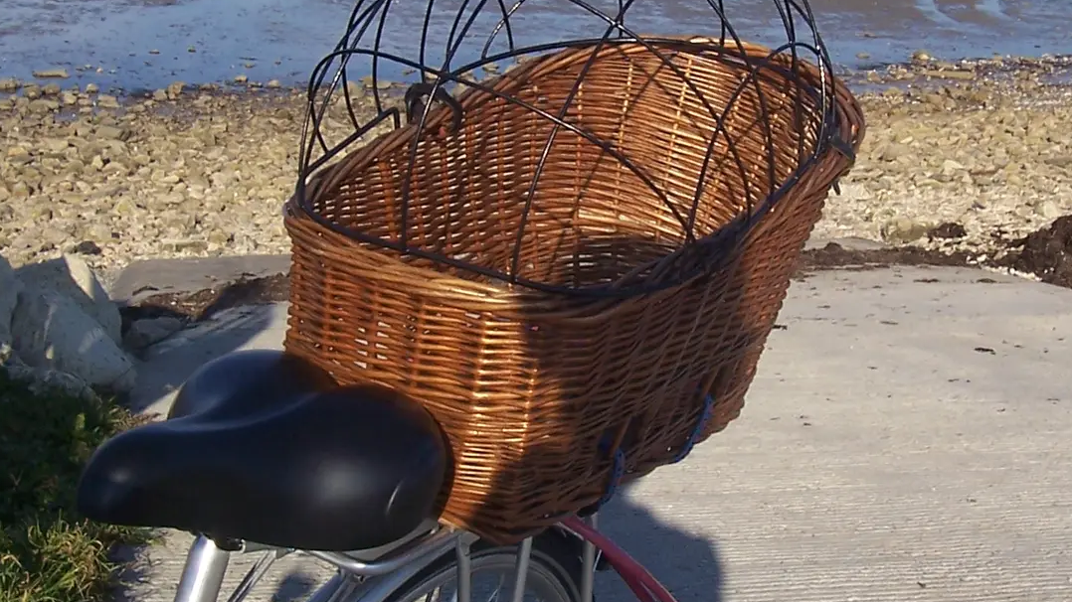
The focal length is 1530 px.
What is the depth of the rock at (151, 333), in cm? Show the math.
Opposite edges: (126, 349), (185, 318)
Real size ~ 26.2 cm
Size in the image = sqrt((185 - 126)**2 + (349 - 318)**2) = 67 px
Distance = focal length * real size / size in the image = 1530 * 26.2 / 67 = 598.3 cm
